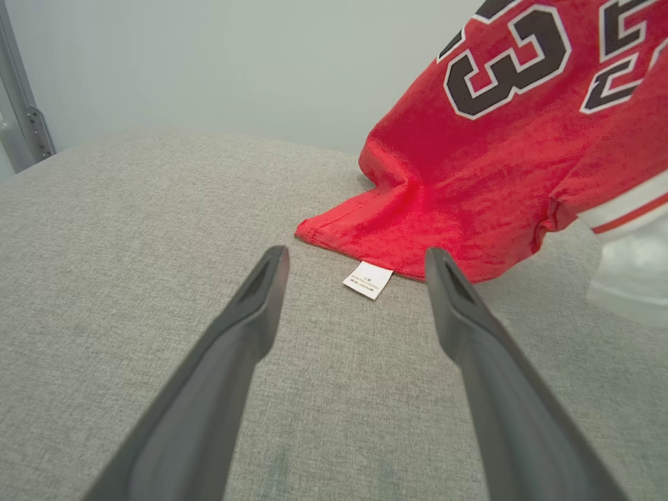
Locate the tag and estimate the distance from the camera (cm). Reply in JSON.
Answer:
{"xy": [368, 279], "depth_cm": 24.7}

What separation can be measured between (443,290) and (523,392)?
3.0cm

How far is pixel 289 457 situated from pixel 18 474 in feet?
0.390

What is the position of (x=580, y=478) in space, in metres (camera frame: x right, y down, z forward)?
(0.037, 0.035, 0.049)

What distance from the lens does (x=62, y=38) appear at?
0.665 meters

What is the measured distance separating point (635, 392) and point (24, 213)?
0.461 metres

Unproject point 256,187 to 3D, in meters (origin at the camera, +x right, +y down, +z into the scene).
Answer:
(-0.074, -0.062, 0.329)

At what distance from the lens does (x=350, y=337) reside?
0.210m

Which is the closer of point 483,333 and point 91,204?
point 483,333

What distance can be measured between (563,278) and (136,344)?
12.32 inches

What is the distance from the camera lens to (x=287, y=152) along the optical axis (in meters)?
0.419

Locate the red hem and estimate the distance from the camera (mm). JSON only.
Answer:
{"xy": [430, 230], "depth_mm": 268}

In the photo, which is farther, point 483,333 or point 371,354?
point 371,354

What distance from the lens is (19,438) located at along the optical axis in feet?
0.509

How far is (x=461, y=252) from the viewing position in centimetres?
24.8

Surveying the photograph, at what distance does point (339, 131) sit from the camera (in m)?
0.718

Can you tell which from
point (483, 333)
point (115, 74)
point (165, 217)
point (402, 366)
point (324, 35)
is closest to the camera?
point (483, 333)

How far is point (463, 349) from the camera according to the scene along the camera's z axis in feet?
0.250

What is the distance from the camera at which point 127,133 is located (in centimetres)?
42.5
